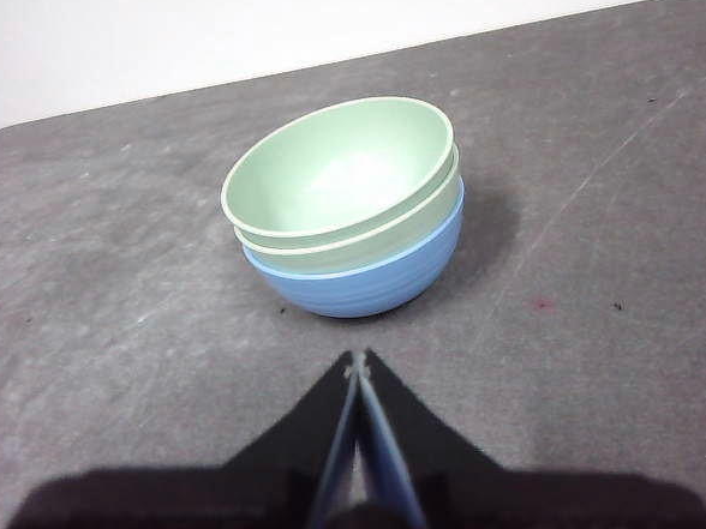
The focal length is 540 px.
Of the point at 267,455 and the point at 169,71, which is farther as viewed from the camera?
the point at 169,71

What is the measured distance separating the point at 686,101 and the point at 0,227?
0.668m

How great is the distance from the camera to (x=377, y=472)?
0.100 meters

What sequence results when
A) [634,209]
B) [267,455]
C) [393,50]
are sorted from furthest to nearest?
1. [393,50]
2. [634,209]
3. [267,455]

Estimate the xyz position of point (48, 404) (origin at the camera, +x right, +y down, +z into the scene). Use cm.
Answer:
(-18.5, 8.6, 33.4)

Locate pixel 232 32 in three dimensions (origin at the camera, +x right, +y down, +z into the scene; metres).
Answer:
(-0.166, -0.320, 0.748)

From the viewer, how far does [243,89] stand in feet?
2.518

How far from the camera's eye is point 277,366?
12.25 inches

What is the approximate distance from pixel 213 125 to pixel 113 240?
0.788ft

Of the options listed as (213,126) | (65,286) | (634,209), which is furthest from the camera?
(213,126)

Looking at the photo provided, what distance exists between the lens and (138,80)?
2.714ft

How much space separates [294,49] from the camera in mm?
745

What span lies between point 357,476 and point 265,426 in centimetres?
6.0

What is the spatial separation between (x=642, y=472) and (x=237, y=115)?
1.963ft

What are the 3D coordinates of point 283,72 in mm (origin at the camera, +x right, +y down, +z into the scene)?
(-99, -275, 776)

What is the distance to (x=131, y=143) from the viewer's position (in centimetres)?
70.2

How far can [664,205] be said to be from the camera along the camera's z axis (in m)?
0.331

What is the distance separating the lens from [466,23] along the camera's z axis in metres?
0.676

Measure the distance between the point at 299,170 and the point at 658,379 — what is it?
0.238 meters

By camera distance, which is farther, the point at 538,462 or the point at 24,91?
the point at 24,91

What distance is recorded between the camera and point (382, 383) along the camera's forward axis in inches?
4.33

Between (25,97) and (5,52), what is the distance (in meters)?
0.075

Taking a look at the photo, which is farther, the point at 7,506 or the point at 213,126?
the point at 213,126
